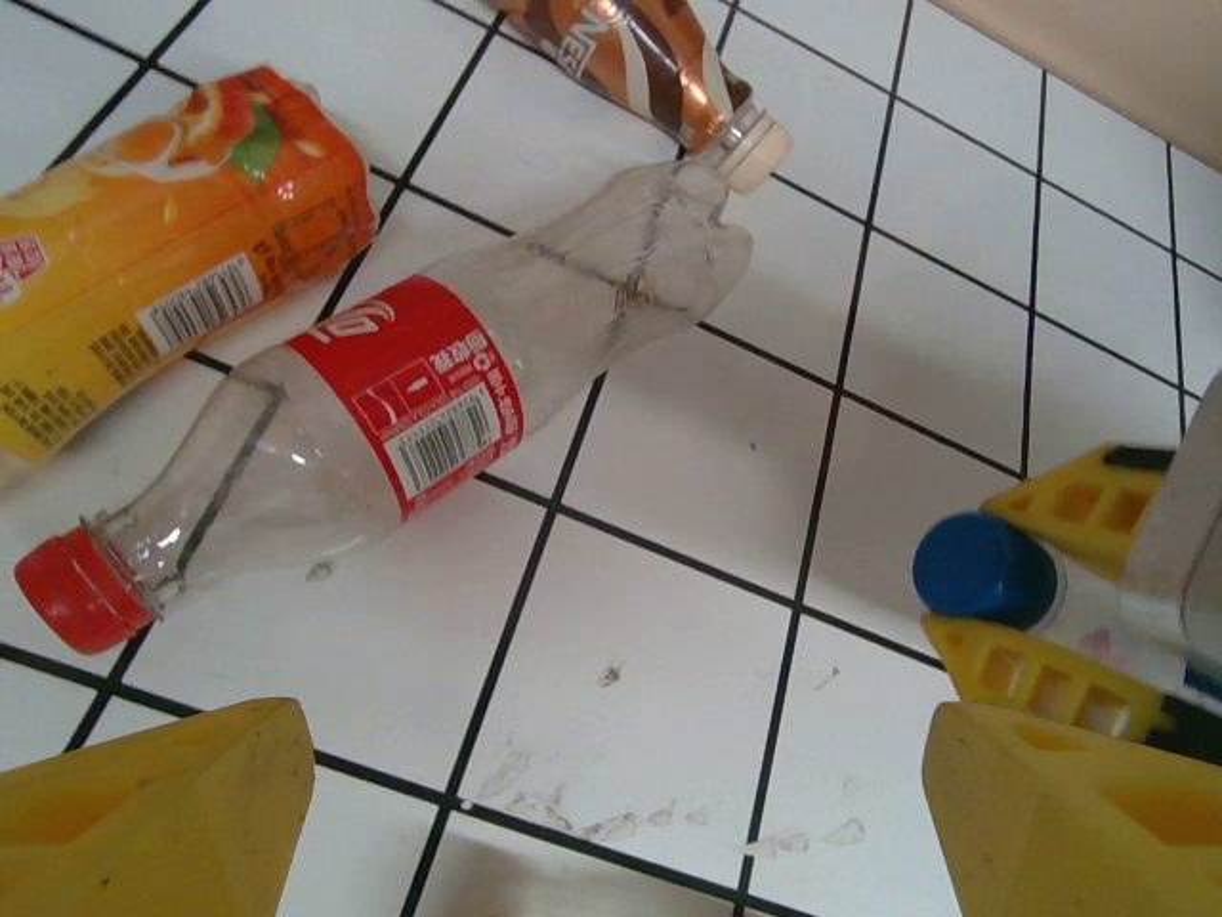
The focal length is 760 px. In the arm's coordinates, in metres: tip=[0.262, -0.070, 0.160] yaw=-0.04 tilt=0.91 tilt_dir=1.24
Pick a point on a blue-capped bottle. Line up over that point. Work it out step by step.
Blue-capped bottle: at (984, 570)
Going straight down, the gripper lands at: (441, 760)
Gap right in the image: about 0.116 m
Gap up in the image: about 0.044 m
Image right, in the arm's axes = (cos(yaw), sin(yaw)) = (cos(-0.04), sin(-0.04)) = (0.999, -0.040)
Image up, in the arm's axes = (-sin(yaw), cos(yaw)) = (0.040, 0.999)
Move = gap right * image right + gap up * image up = 0.116 * (0.999, -0.040) + 0.044 * (0.040, 0.999) = (0.118, 0.039) m
New position = tip + move = (0.262, -0.070) + (0.118, 0.039) = (0.380, -0.031) m
Length of the move = sqrt(0.118^2 + 0.039^2) = 0.124 m
Lined up to begin with (within 0.02 m)? 0.124 >= 0.02, so no
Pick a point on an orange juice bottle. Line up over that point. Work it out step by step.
Orange juice bottle: at (155, 268)
Going straight down, the gripper lands at: (441, 760)
Gap right in the image: about -0.093 m
Gap up in the image: about 0.118 m
Image right, in the arm's axes = (cos(yaw), sin(yaw)) = (cos(-0.04), sin(-0.04)) = (0.999, -0.040)
Image up, in the arm's axes = (-sin(yaw), cos(yaw)) = (0.040, 0.999)
Move = gap right * image right + gap up * image up = -0.093 * (0.999, -0.040) + 0.118 * (0.040, 0.999) = (-0.088, 0.122) m
New position = tip + move = (0.262, -0.070) + (-0.088, 0.122) = (0.174, 0.052) m
Length of the move = sqrt((-0.088)^2 + 0.122^2) = 0.150 m
Lined up to begin with (within 0.02 m)? 0.150 >= 0.02, so no
